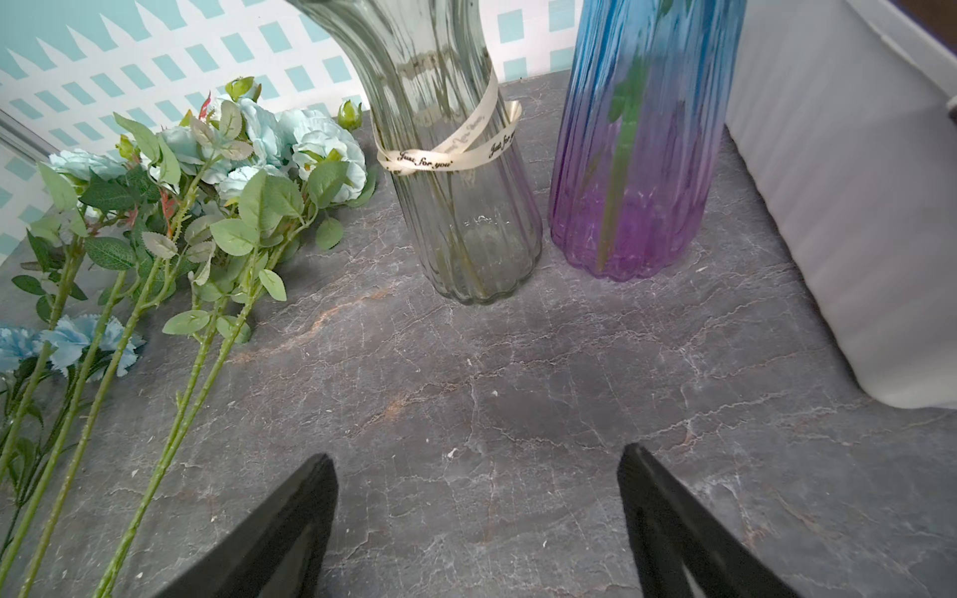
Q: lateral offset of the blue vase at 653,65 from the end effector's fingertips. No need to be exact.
Right: 8 centimetres
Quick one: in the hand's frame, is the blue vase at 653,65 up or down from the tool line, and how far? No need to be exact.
Up: 11 centimetres
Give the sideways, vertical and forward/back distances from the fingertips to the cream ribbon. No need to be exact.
Left: 1 centimetre, up: 7 centimetres, forward: 12 centimetres
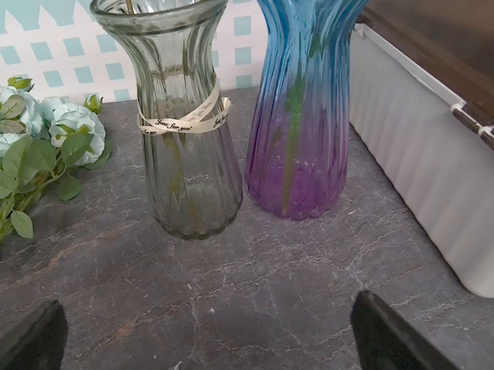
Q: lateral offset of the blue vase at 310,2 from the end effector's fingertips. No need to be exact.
Right: 7 centimetres
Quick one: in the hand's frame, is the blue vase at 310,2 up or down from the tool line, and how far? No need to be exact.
Up: 9 centimetres
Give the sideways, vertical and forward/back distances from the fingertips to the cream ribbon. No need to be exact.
Left: 1 centimetre, up: 1 centimetre, forward: 16 centimetres
